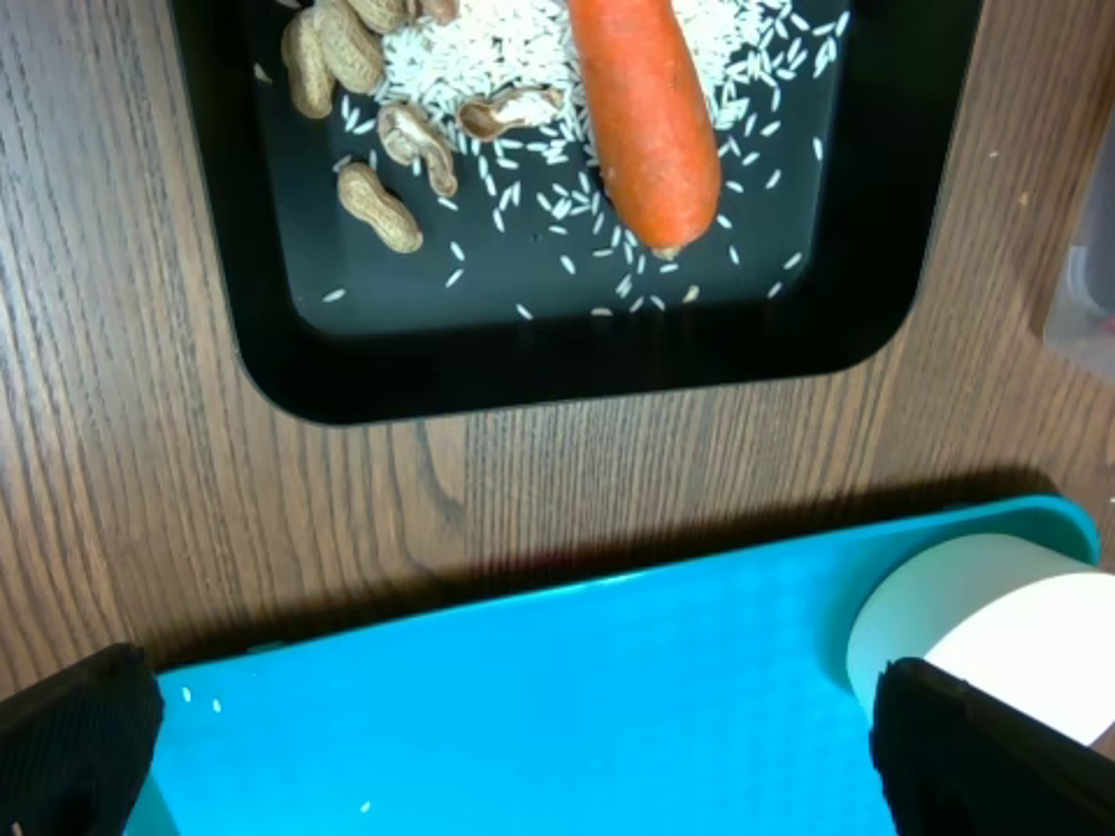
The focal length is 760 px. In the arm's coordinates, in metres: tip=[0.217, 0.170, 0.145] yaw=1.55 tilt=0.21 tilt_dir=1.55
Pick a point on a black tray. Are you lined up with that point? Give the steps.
Black tray: at (414, 349)
Going straight down, the gripper lands at: (411, 316)
Gap right in the picture ~ 0.000 m
Gap up in the picture ~ -0.010 m
Picture right, in the arm's axes = (cos(yaw), sin(yaw)) = (cos(1.55), sin(1.55)) = (0.021, 1.000)
Picture up, in the arm's axes = (-sin(yaw), cos(yaw)) = (-1.000, 0.021)
Move = gap right * picture right + gap up * picture up = 0.000 * (0.021, 1.000) + (-0.010) * (-1.000, 0.021) = (0.010, 0.000) m
New position = tip + move = (0.217, 0.170) + (0.010, 0.000) = (0.227, 0.170) m
Length of the move = sqrt(0.010**2 + 0.000**2) = 0.010 m
Lined up (within 0.02 m)? 0.010 < 0.02, so yes
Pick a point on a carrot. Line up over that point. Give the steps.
Carrot: at (646, 103)
Going straight down, the gripper lands at: (411, 316)
Gap right in the picture ~ 0.059 m
Gap up in the picture ~ 0.060 m
Picture right, in the arm's axes = (cos(yaw), sin(yaw)) = (cos(1.55), sin(1.55)) = (0.021, 1.000)
Picture up, in the arm's axes = (-sin(yaw), cos(yaw)) = (-1.000, 0.021)
Move = gap right * picture right + gap up * picture up = 0.059 * (0.021, 1.000) + 0.060 * (-1.000, 0.021) = (-0.059, 0.060) m
New position = tip + move = (0.217, 0.170) + (-0.059, 0.060) = (0.158, 0.230) m
Length of the move = sqrt((-0.059)**2 + 0.060**2) = 0.084 m
Lined up before the move (within 0.02 m)? 0.084 >= 0.02, so no
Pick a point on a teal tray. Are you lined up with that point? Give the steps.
Teal tray: at (626, 704)
Going straight down, the gripper lands at: (411, 316)
Gap right in the picture ~ 0.082 m
Gap up in the picture ~ -0.179 m
Picture right, in the arm's axes = (cos(yaw), sin(yaw)) = (cos(1.55), sin(1.55)) = (0.021, 1.000)
Picture up, in the arm's axes = (-sin(yaw), cos(yaw)) = (-1.000, 0.021)
Move = gap right * picture right + gap up * picture up = 0.082 * (0.021, 1.000) + (-0.179) * (-1.000, 0.021) = (0.181, 0.078) m
New position = tip + move = (0.217, 0.170) + (0.181, 0.078) = (0.398, 0.248) m
Length of the move = sqrt(0.181**2 + 0.078**2) = 0.197 m
Lined up (within 0.02 m)? 0.197 >= 0.02, so no
